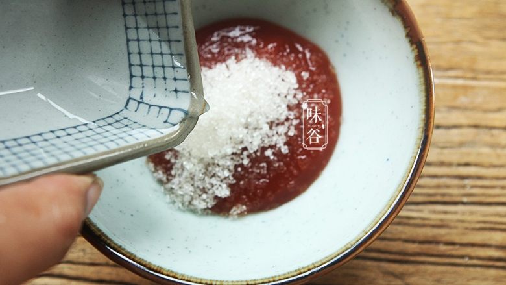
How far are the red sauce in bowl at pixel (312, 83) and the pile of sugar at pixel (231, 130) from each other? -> ~32 millimeters
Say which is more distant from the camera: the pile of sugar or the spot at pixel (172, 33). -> the pile of sugar
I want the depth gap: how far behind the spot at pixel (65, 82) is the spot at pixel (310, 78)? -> ~31 millimeters
